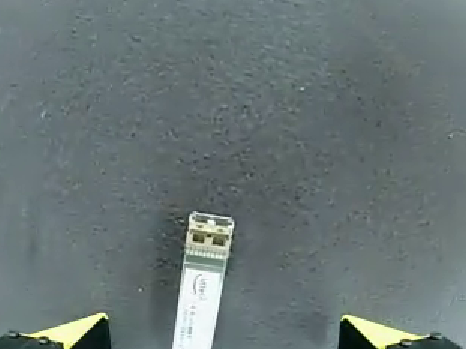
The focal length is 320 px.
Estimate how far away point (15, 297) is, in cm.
10.5
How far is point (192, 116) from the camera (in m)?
0.103
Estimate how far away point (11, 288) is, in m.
0.104
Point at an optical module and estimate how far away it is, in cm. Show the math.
Pixel: (204, 292)
Edge pixels: (180, 288), (221, 294)
Apparent span = √((221 − 180)² + (294 − 288)²) = 41 px
Actual span ≈ 1.3 cm
Distance = focal length × actual span / apparent span = 320 × 1.3 / 41 = 10.1 cm
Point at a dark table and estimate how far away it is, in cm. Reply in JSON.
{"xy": [180, 18], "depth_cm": 10.0}
